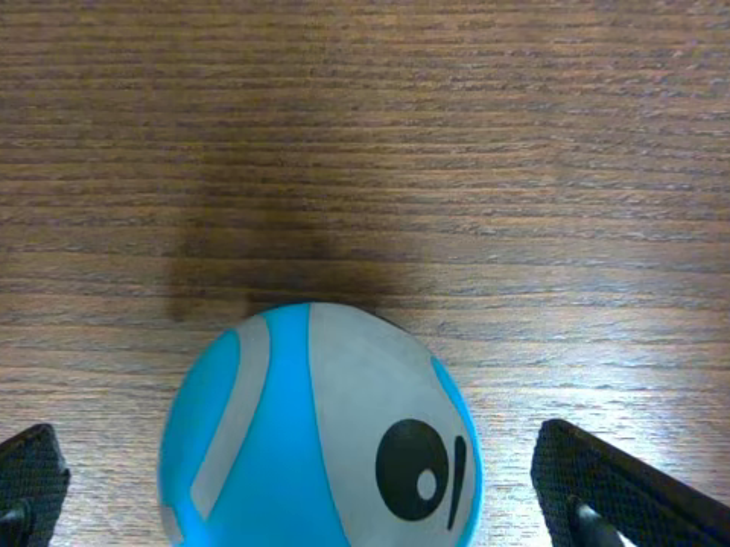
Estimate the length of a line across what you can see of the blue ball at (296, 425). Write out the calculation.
Real span ≈ 5.2 cm
Opposite edges: (166, 425), (473, 425)
Span in the image = 473 - 166 = 307 px
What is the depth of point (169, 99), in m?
0.116
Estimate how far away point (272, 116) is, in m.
0.117
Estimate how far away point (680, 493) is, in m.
0.064
